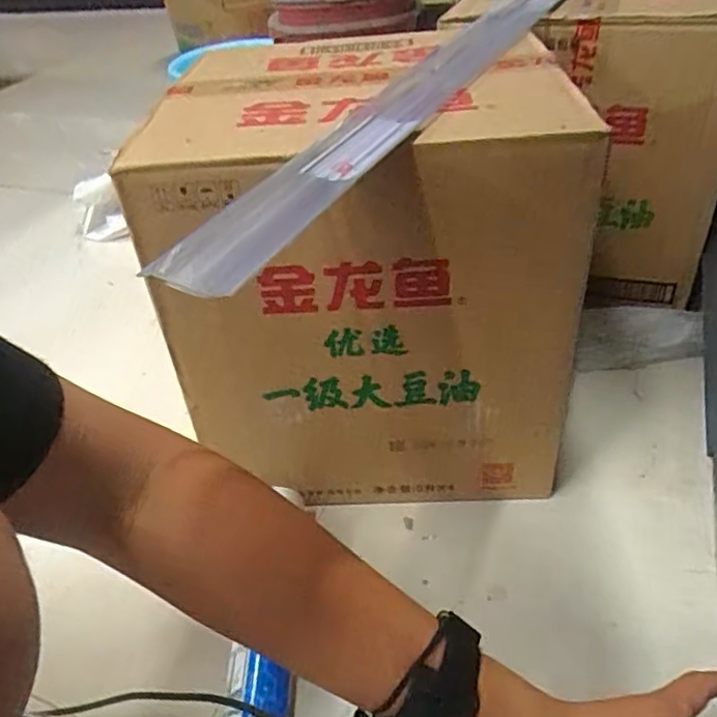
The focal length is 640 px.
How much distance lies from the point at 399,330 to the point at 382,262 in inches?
2.38

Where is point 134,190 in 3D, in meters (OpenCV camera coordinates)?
(-0.152, -0.114, 0.422)

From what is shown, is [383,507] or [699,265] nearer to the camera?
[383,507]

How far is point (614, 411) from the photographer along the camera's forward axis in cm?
70.8

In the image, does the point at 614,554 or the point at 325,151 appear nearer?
the point at 325,151

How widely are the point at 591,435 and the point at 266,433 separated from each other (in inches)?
13.85

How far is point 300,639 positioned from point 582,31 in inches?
22.97

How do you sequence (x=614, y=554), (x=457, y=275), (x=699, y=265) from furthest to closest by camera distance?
(x=699, y=265)
(x=614, y=554)
(x=457, y=275)

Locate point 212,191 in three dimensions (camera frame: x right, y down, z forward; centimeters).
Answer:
(-9.8, -11.2, 42.1)

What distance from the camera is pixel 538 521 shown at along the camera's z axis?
24.07 inches

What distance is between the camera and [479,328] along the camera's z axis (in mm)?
490

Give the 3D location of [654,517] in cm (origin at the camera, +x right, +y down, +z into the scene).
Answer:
(27.2, 14.6, 59.8)

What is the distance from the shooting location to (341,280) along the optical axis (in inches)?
18.16

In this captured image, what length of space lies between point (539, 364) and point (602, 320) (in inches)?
12.08

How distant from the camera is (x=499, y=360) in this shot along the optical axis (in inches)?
19.96

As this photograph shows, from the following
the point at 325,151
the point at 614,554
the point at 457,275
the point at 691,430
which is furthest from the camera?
the point at 691,430

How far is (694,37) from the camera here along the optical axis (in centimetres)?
59.3

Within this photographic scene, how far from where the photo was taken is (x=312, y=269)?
0.456m

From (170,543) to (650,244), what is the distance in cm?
64.7

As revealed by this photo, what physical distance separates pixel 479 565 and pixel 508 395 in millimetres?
162

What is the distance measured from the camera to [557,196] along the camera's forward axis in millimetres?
426

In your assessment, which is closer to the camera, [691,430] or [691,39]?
[691,39]

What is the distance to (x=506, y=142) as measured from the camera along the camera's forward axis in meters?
0.395
